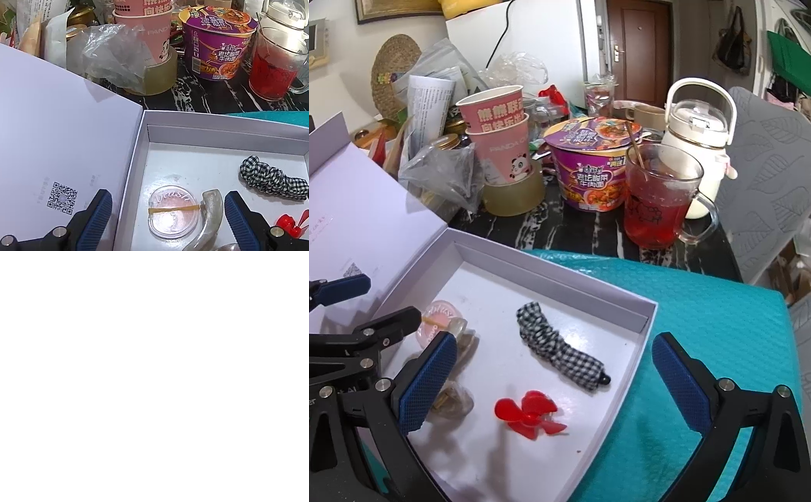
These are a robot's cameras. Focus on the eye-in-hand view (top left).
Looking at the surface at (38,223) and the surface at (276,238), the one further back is the surface at (38,223).
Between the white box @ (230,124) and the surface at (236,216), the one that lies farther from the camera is the white box @ (230,124).
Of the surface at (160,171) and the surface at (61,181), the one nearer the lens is the surface at (61,181).
